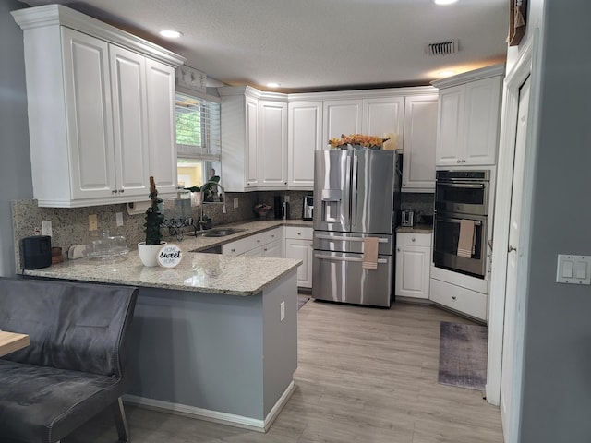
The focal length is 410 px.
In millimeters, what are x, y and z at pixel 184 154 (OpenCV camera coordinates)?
(-1160, -698, 4285)

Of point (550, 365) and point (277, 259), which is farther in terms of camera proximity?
point (277, 259)

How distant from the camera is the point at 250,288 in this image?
2.21 meters

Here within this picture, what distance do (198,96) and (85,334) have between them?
2.96 metres

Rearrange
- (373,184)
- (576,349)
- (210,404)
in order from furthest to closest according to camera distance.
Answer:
(373,184) > (210,404) > (576,349)

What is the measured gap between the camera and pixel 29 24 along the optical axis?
98.8 inches

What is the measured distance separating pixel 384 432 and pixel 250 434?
0.78 metres

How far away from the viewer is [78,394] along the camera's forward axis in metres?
1.92

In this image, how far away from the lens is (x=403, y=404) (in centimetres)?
270

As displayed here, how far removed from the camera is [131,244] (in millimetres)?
3414

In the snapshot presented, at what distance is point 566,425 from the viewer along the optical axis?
159 cm

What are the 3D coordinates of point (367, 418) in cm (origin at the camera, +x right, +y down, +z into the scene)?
(45, 122, 254)

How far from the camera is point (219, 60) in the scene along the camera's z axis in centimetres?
395

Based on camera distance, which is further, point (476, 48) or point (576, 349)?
point (476, 48)

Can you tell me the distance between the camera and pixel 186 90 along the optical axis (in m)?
4.13

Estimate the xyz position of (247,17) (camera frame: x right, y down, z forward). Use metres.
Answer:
(-0.33, -1.40, 2.82)

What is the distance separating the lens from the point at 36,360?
225 centimetres

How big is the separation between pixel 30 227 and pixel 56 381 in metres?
1.11

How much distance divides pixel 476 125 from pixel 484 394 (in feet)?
8.18

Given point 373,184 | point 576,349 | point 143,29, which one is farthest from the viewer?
point 373,184

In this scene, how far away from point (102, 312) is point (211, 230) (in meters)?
2.30

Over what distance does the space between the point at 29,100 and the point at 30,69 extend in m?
0.19

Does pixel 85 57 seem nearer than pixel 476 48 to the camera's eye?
Yes
